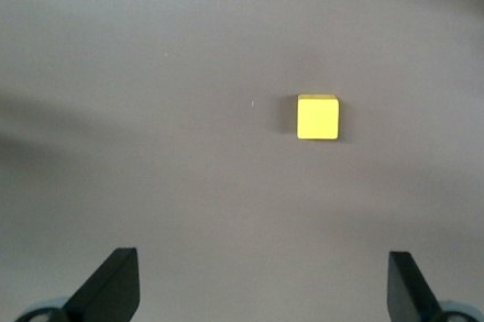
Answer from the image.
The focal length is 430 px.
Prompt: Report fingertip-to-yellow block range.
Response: about 36 centimetres

